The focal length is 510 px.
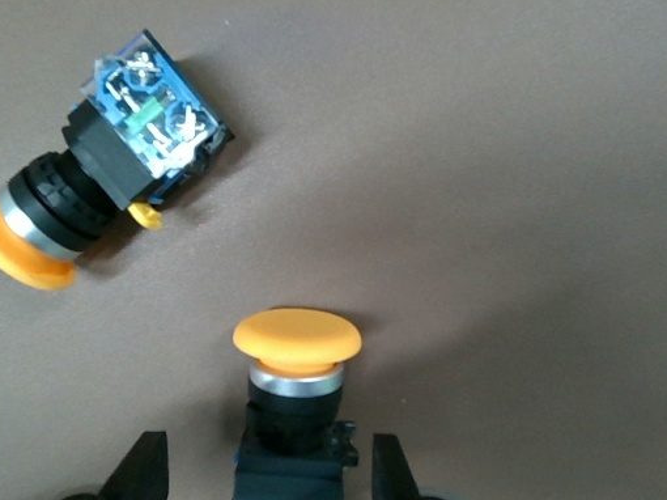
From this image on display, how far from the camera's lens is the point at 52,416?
0.574 feet

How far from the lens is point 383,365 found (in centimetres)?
17.3

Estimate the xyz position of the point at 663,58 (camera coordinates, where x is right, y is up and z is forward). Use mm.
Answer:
(102, 59, 164)

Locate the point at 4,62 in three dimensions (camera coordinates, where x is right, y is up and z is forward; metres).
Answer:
(-0.110, 0.063, 0.165)

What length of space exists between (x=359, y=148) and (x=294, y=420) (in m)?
0.09

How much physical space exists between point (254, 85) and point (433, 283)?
0.287 ft

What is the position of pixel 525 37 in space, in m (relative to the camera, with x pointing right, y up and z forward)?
(0.060, 0.066, 0.163)

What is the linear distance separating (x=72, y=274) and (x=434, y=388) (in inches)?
4.95

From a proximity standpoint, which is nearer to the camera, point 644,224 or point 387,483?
point 387,483

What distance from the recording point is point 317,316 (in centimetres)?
16.1

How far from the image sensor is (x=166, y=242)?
17.0 centimetres

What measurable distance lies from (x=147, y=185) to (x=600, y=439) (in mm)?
170

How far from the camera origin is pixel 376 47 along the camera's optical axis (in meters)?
0.16

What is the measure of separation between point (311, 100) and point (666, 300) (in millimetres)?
133

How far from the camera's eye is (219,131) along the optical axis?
0.14 meters

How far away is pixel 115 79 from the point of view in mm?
139

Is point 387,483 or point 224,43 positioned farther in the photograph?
point 224,43

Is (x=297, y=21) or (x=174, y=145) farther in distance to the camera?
(x=297, y=21)

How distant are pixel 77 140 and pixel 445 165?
0.366 ft

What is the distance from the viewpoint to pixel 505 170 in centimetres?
16.7

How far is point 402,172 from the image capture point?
167mm
